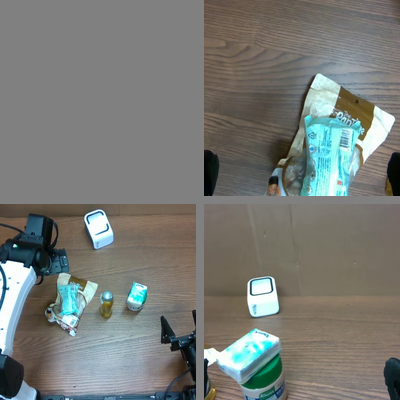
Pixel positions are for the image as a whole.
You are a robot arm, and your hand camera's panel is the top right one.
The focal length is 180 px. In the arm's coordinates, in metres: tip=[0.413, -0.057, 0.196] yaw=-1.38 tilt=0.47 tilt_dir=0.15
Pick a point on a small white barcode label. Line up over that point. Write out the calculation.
Small white barcode label: pixel (345, 138)
Where the gripper would land: (296, 120)
Error right in the image ~ 0.067 m
Error up in the image ~ -0.017 m
Image right, in the arm's axes = (cos(yaw), sin(yaw)) = (cos(-1.38), sin(-1.38)) = (0.190, -0.982)
Image up, in the arm's axes = (-sin(yaw), cos(yaw)) = (0.982, 0.190)
Move = error right * image right + error up * image up = 0.067 * (0.190, -0.982) + (-0.017) * (0.982, 0.190) = (-0.004, -0.069) m
Target = tip + move = (0.413, -0.057) + (-0.004, -0.069) = (0.409, -0.126) m
Length of the move = sqrt((-0.004)**2 + (-0.069)**2) = 0.069 m
Already lined up (within 0.02 m)? 0.069 >= 0.02, so no
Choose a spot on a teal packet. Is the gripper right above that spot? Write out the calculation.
Teal packet: pixel (329, 149)
Where the gripper would land: (296, 120)
Error right in the image ~ 0.045 m
Error up in the image ~ -0.032 m
Image right, in the arm's axes = (cos(yaw), sin(yaw)) = (cos(-1.38), sin(-1.38)) = (0.190, -0.982)
Image up, in the arm's axes = (-sin(yaw), cos(yaw)) = (0.982, 0.190)
Move = error right * image right + error up * image up = 0.045 * (0.190, -0.982) + (-0.032) * (0.982, 0.190) = (-0.023, -0.050) m
Target = tip + move = (0.413, -0.057) + (-0.023, -0.050) = (0.390, -0.107) m
Length of the move = sqrt((-0.023)**2 + (-0.050)**2) = 0.055 m
Lined up (within 0.02 m)? 0.055 >= 0.02, so no
